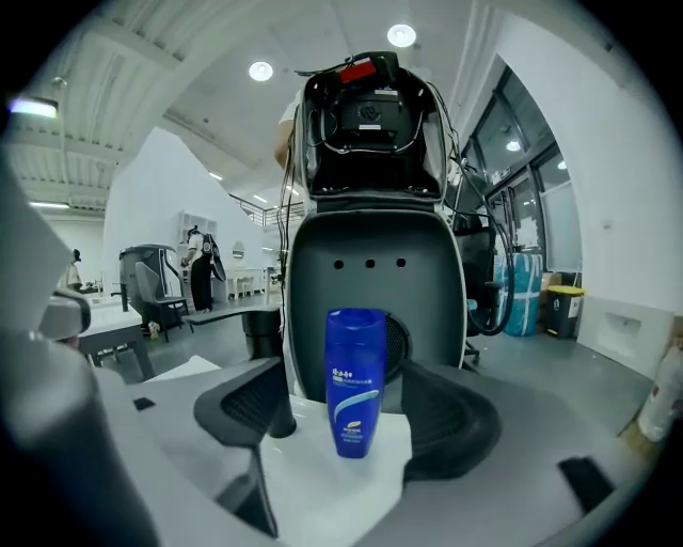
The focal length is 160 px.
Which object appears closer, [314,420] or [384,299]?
[314,420]

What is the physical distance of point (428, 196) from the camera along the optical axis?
10.68 inches

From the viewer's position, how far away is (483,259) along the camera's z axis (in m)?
0.862

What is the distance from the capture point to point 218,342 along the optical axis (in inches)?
53.57

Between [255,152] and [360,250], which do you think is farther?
[255,152]

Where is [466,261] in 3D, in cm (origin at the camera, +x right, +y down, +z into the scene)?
(87.4, -13.0, 95.8)

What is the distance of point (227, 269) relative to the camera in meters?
3.352

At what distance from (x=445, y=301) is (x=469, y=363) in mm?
1062

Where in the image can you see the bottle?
(354, 374)

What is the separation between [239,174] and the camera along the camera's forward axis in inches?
218.06

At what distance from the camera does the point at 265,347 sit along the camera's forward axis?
15.8cm

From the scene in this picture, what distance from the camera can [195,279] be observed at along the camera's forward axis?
83.83 inches

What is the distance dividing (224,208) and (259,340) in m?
4.444

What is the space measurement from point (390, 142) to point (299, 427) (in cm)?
56.7

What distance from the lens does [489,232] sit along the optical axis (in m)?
0.840

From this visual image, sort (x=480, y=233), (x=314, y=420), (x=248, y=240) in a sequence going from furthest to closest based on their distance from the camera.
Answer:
(x=248, y=240) > (x=480, y=233) > (x=314, y=420)

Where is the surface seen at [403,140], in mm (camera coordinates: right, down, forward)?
(146, -326, 294)

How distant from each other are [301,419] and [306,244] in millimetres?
290
